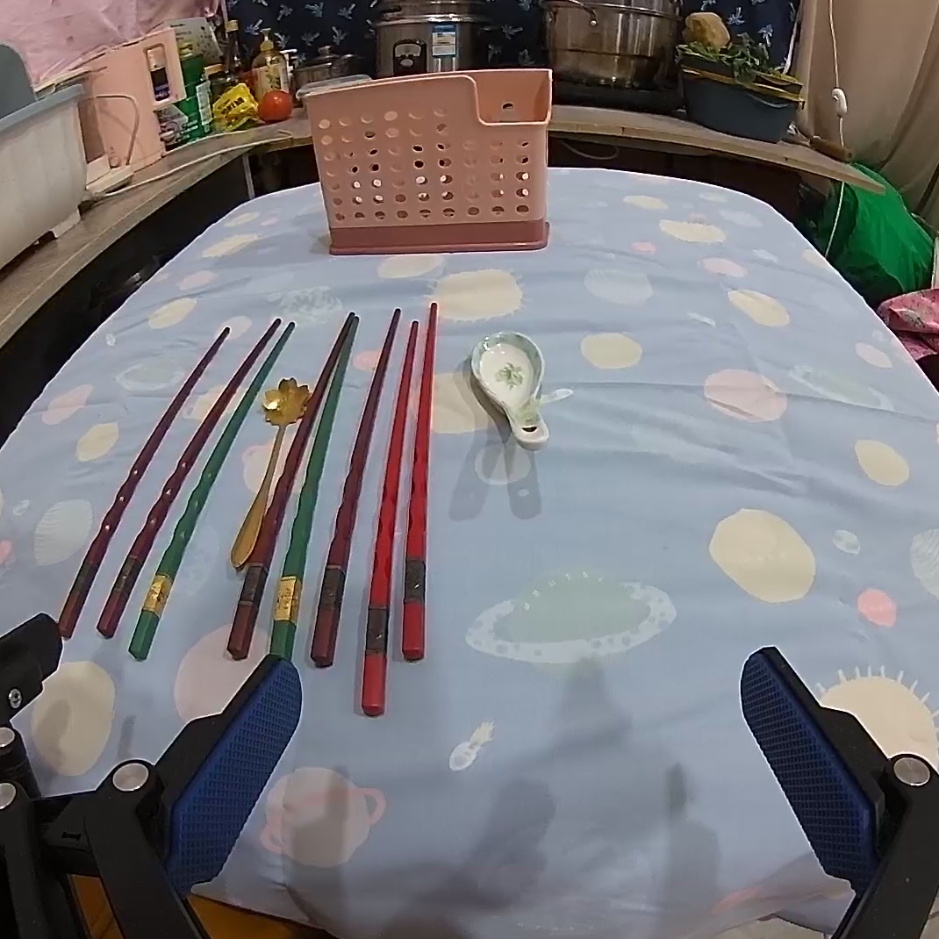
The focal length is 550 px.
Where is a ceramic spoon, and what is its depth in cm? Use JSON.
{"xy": [517, 380], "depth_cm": 28.1}
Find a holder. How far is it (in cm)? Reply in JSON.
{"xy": [433, 174], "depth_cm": 35.1}
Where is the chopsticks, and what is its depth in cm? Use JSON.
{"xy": [311, 481], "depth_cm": 23.5}
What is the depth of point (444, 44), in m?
0.777
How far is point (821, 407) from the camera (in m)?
0.276
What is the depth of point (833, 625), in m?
0.190
